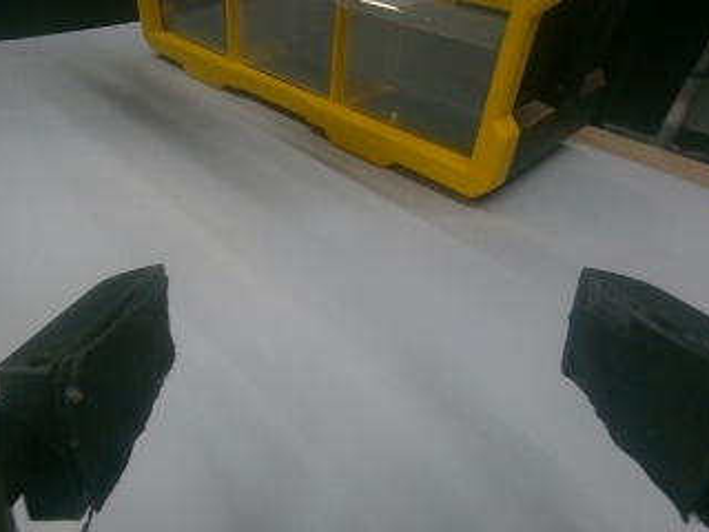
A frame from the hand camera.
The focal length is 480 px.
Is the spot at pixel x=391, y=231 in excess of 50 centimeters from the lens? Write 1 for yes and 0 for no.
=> 0
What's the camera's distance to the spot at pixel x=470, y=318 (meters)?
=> 0.23 meters
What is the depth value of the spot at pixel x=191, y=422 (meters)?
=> 0.17 meters
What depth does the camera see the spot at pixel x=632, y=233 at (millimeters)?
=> 294 millimeters
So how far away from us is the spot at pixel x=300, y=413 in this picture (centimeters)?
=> 18 centimeters
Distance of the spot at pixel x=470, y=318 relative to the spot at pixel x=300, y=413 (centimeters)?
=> 9 centimeters
